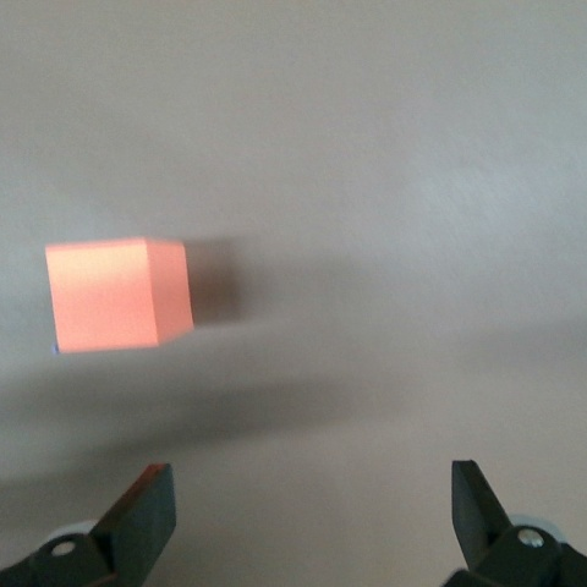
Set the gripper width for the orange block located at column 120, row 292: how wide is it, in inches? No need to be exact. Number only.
3
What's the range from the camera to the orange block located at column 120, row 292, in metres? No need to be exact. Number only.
0.27
